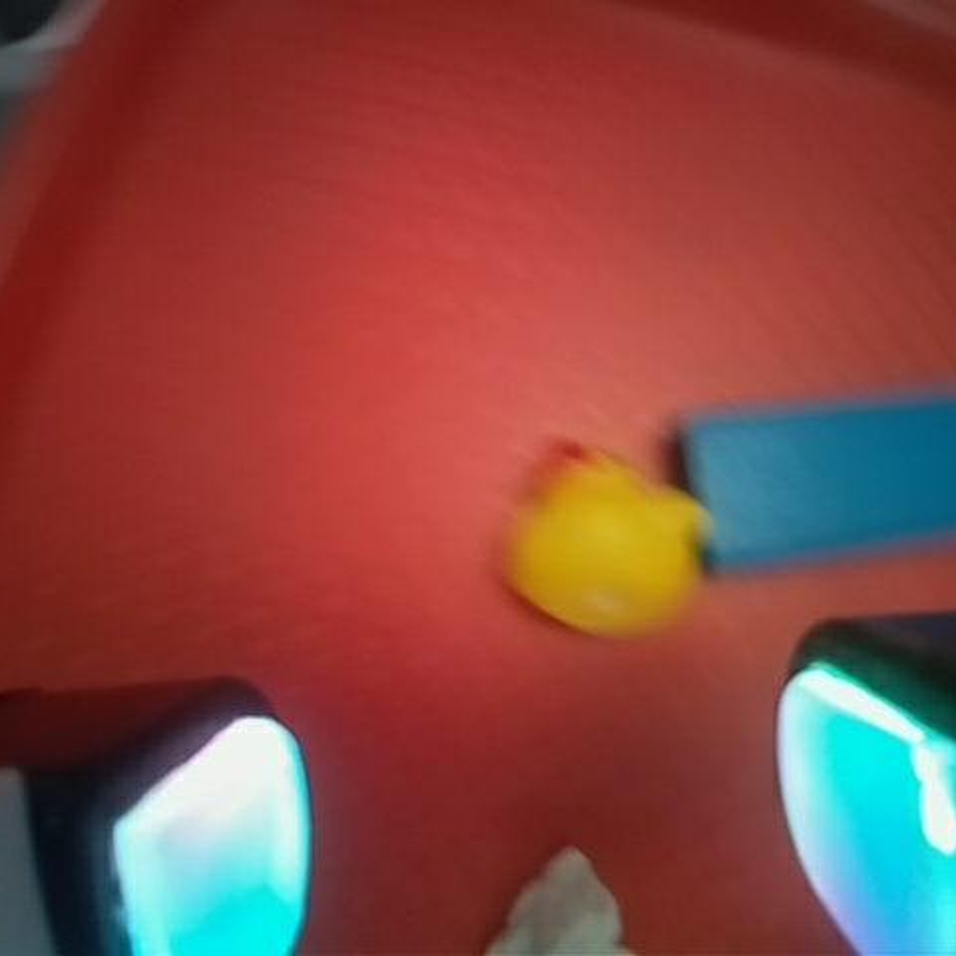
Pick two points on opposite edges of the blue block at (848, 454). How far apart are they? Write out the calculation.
Actual size ≈ 2.9 cm
Endpoints: (842, 402), (860, 548)
Size in pixels = √((860 - 842)² + (548 - 402)²) = 147 px
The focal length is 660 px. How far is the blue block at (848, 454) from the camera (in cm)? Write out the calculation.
Distance from the camera = focal length × actual size / size in pixels = 660 × 2.9 / 147 = 13.0 cm
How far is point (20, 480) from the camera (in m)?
0.127
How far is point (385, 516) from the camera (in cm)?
13.1
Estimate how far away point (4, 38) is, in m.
0.141
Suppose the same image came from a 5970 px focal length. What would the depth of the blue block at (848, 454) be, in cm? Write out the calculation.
Distance from the camera = focal length × actual size / size in pixels = 5970 × 2.9 / 147 = 117.8 cm
